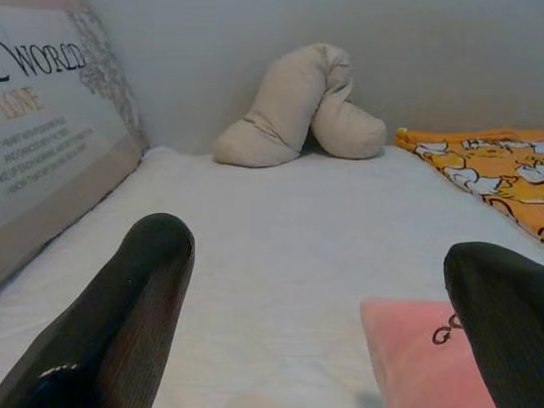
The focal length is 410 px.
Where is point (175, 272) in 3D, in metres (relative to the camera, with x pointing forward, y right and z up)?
(0.088, -0.021, -0.015)

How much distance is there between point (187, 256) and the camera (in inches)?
3.78

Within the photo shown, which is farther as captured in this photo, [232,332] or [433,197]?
[433,197]

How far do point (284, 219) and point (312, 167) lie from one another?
0.31 meters

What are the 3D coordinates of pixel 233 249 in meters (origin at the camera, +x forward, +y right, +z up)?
(0.637, -0.060, -0.071)

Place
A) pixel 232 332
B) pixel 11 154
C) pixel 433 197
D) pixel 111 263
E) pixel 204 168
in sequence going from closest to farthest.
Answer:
pixel 111 263 → pixel 232 332 → pixel 11 154 → pixel 433 197 → pixel 204 168

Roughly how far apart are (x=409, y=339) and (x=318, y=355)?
0.558ft

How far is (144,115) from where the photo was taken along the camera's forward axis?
121.5 cm

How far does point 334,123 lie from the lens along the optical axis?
41.07 inches

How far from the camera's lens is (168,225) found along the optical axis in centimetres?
9.6

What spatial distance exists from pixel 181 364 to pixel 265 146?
69.8 cm

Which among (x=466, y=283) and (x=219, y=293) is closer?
(x=466, y=283)

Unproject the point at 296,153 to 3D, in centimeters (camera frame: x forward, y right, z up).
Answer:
(108.1, 6.7, 13.2)

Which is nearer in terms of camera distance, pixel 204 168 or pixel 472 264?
pixel 472 264

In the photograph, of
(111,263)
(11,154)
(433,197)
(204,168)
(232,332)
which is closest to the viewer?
(111,263)

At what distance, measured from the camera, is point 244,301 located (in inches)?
19.80

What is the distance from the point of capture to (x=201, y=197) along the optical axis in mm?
856

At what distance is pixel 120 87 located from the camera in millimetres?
1118

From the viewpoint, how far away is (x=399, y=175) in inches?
36.72

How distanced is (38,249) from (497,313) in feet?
2.35

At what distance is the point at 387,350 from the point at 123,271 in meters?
0.24

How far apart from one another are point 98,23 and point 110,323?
4.054 ft

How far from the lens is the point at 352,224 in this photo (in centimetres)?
70.2
